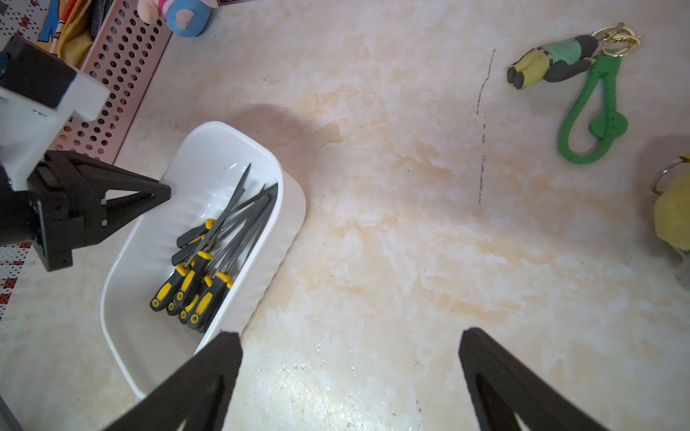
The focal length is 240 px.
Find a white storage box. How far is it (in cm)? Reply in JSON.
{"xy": [152, 343], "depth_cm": 26.1}
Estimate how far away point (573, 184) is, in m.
0.196
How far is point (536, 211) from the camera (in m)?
0.201
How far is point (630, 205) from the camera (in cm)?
18.1
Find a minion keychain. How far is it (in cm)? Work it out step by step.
Pixel: (554, 61)
Edge pixels: (561, 41), (626, 128)
Size in pixels = √((626 − 561)² + (128 − 41)²) = 109 px
Real size ≈ 8.3 cm
Distance = focal length × real size / size in pixels = 240 × 8.3 / 109 = 18.3 cm
